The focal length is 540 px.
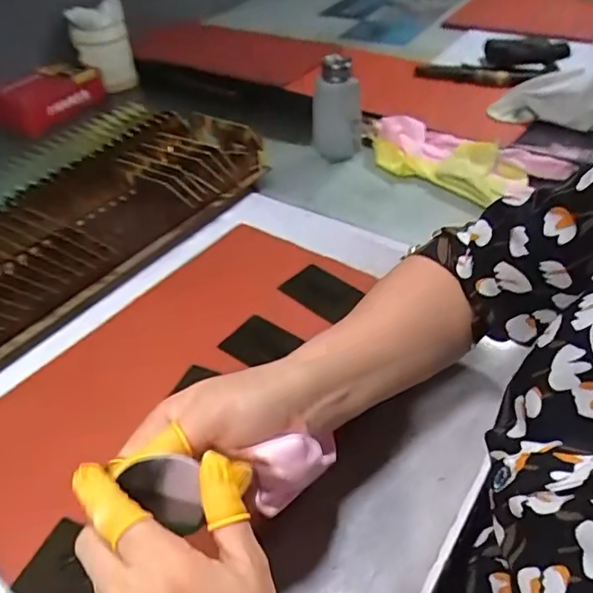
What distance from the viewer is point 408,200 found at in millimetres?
653

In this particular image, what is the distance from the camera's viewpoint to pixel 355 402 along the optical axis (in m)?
0.340

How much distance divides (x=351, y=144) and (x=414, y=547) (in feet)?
1.662

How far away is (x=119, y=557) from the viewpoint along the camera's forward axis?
0.749ft

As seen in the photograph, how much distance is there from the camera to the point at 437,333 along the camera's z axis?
0.375 m

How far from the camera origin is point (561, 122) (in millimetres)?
701

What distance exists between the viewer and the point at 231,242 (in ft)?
2.008

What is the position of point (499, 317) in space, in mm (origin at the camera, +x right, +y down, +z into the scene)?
(142, 15, 382)

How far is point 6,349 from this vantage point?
480 millimetres

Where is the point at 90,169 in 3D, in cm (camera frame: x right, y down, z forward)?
(-23.0, -14.1, 60.8)

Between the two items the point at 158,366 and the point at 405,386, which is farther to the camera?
the point at 158,366

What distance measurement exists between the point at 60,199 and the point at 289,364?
428mm

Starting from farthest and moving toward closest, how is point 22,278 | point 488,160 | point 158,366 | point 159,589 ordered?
1. point 488,160
2. point 158,366
3. point 22,278
4. point 159,589

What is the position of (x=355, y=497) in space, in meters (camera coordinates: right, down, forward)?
(0.042, 0.141, 0.383)

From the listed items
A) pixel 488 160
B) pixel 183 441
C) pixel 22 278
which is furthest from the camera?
pixel 488 160

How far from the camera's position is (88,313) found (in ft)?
1.799

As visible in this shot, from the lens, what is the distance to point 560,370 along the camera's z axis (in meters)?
0.256

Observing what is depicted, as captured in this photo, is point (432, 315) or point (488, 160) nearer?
point (432, 315)

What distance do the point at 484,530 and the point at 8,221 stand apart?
1.836ft

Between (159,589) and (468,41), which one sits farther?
(468,41)

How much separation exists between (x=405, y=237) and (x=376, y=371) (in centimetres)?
30.3

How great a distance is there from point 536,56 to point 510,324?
2.029 feet

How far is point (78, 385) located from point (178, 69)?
64.8 cm
